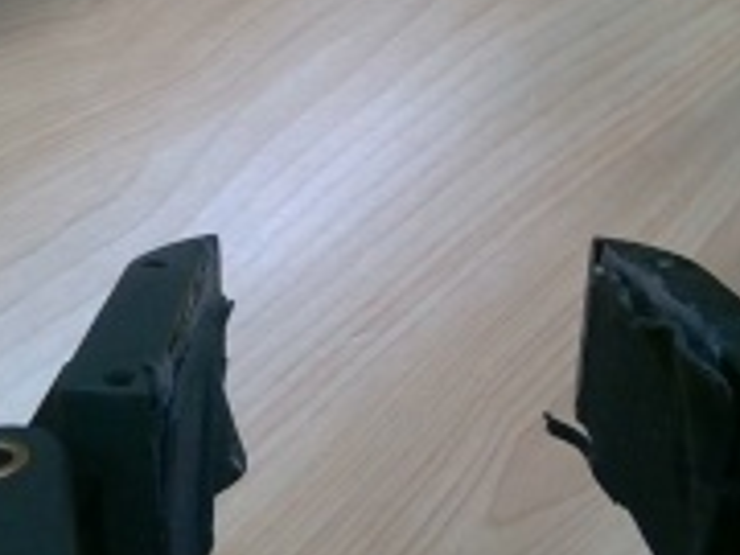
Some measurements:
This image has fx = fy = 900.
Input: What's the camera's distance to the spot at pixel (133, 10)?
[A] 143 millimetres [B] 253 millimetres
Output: B
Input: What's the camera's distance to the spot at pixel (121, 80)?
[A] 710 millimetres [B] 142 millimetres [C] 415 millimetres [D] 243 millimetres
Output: D
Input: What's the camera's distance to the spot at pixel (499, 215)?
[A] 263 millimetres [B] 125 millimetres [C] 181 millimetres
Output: A
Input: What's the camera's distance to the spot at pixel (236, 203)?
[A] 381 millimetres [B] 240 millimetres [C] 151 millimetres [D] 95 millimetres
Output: B
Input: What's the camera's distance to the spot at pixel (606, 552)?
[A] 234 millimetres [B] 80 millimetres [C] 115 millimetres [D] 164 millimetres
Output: A
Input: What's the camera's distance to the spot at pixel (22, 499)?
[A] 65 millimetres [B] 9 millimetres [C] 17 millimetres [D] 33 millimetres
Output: A
